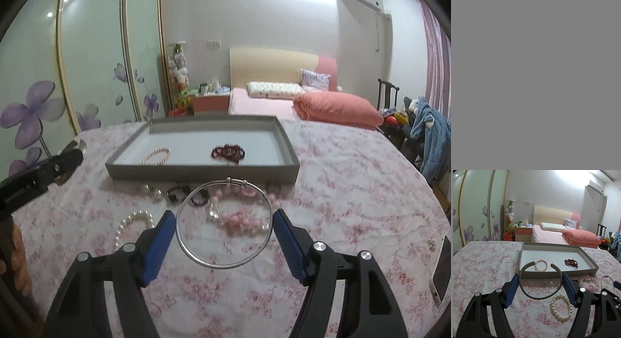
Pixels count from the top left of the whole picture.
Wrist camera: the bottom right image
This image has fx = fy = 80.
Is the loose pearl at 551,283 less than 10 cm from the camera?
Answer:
no
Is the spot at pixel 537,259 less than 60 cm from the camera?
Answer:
yes
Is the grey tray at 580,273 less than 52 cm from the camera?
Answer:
yes
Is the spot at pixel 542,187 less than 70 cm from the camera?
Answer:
no
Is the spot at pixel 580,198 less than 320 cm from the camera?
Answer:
yes
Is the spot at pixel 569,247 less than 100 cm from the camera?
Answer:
yes
